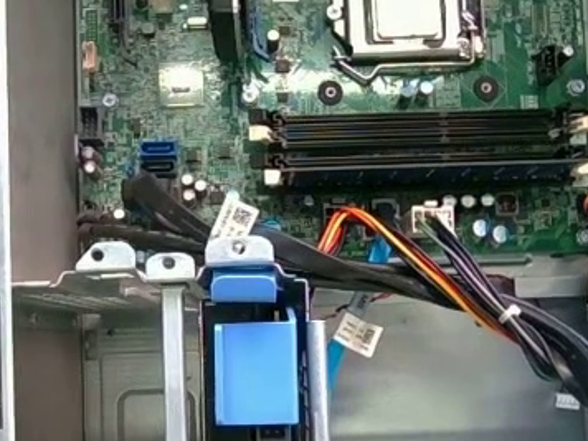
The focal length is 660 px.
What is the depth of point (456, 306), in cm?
26.0
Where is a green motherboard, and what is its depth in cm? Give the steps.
Location: (156, 83)
Edges: (80, 85), (587, 85)
Size in the image = 587 − 80 = 507 px
Real size ≈ 24.3 cm
Depth = focal length × real size ÷ size in the image = 660 × 24.3 ÷ 507 = 31.6 cm
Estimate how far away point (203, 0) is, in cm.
31.2
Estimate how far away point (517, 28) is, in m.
0.31
